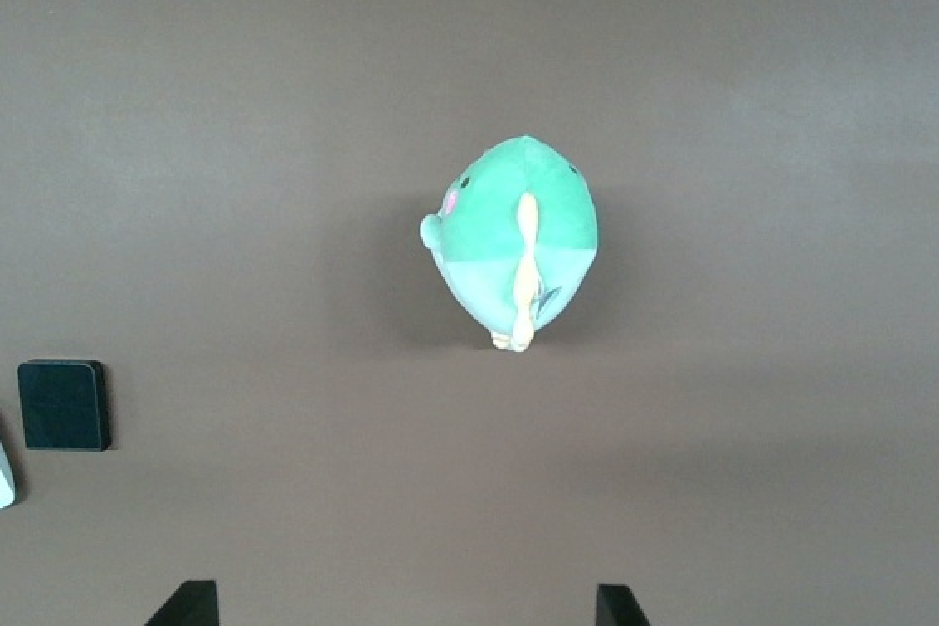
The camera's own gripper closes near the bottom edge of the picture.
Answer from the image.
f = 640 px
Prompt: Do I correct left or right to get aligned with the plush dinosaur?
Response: right

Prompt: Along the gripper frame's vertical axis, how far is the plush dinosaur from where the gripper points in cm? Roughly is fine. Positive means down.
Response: -11

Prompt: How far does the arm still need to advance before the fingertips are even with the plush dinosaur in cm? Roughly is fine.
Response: 24

